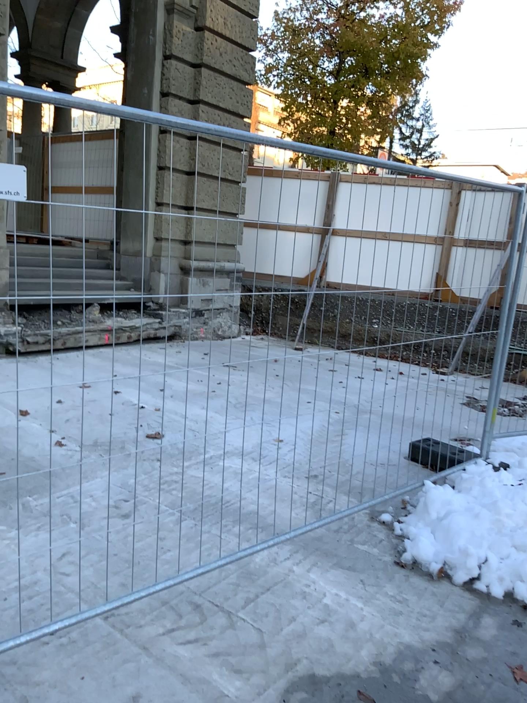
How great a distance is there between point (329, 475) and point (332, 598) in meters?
1.38

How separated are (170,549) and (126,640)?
696mm

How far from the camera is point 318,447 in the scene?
441cm

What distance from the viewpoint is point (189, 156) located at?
2094 mm

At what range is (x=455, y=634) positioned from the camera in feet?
7.99

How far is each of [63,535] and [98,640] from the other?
650 mm

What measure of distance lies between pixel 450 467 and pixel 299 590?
1.87 m

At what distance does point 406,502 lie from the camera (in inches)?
140

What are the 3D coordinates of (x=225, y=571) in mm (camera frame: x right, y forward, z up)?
(-178, 2791, -1082)

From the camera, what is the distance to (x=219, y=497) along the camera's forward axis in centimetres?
357

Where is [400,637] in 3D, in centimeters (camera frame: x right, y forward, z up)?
(57, 240, -120)

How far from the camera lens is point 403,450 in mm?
4434

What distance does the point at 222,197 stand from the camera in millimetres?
2236

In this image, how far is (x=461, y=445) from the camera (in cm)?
440

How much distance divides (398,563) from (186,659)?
1.22 m

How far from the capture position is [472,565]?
9.34 feet

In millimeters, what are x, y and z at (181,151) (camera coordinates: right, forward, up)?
(-287, 2068, 679)
